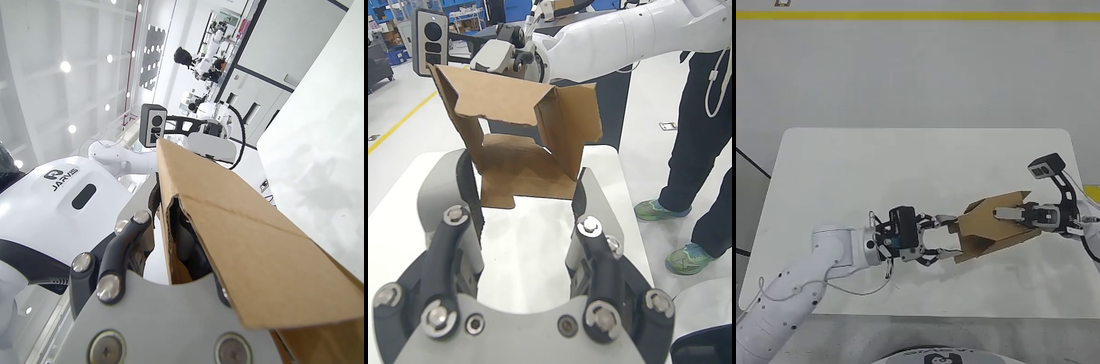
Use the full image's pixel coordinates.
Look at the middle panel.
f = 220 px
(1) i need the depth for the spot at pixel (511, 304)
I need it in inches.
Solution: about 13.1 in
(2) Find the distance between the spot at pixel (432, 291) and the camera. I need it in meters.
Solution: about 0.059 m
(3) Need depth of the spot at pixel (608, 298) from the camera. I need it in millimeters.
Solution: about 66 mm
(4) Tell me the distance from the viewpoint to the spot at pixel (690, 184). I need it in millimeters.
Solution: about 1029 mm
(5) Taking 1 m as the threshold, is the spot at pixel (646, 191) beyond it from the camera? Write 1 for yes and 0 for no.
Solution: 1
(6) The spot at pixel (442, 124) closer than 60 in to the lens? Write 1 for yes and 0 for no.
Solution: 0
